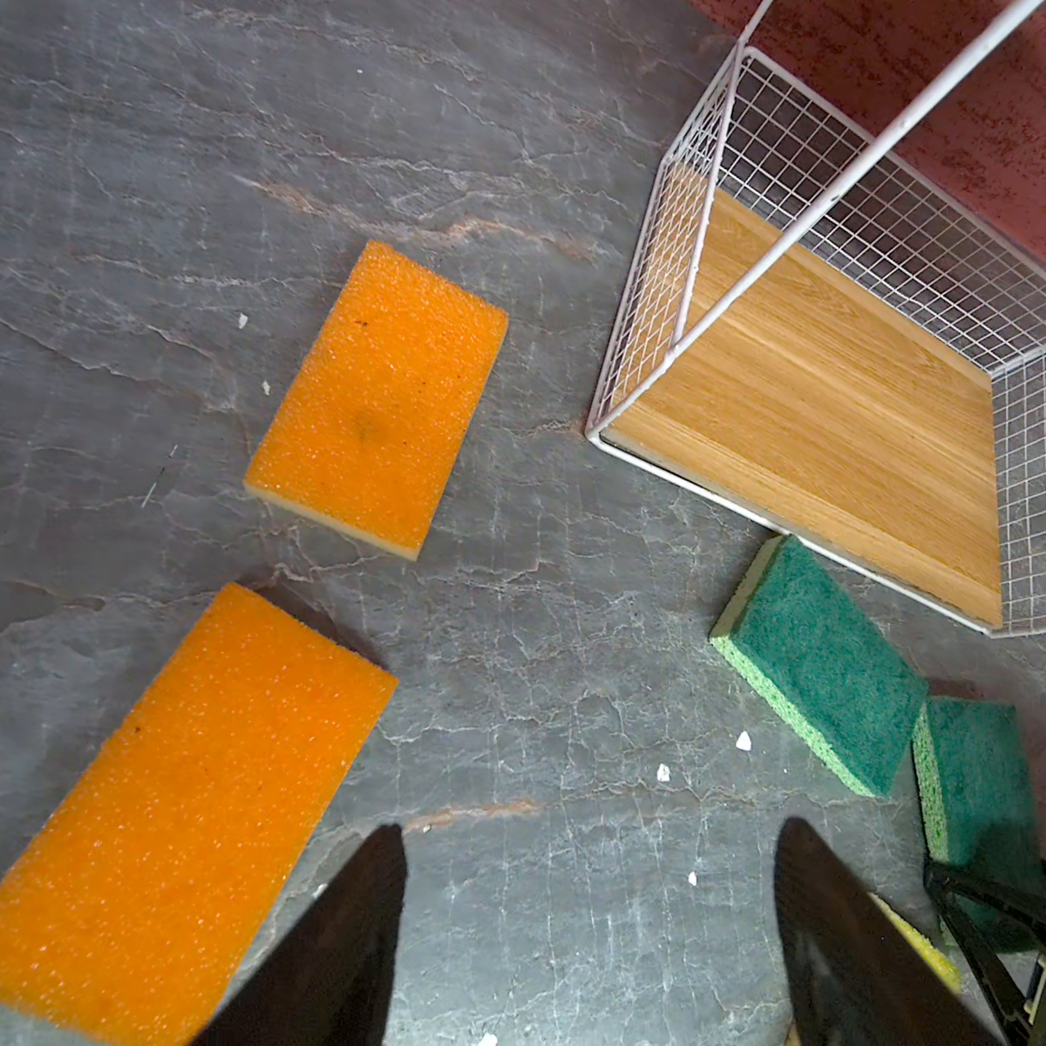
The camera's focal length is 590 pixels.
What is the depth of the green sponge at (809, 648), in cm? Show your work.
True size ≈ 12.0 cm
Edge pixels: (743, 579), (905, 749)
Size in pixels = √((905 − 743)² + (749 − 579)²) = 235 px
Distance from the camera = focal length × true size ÷ size in pixels = 590 × 12.0 ÷ 235 = 30.1 cm
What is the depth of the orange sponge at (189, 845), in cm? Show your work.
True size ≈ 6.7 cm
Edge pixels: (87, 768), (271, 906)
Size in pixels = √((271 − 87)² + (906 − 768)²) = 230 px
Distance from the camera = focal length × true size ÷ size in pixels = 590 × 6.7 ÷ 230 = 17.2 cm
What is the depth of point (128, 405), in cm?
22.3
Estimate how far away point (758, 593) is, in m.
0.296
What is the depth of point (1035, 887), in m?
0.324
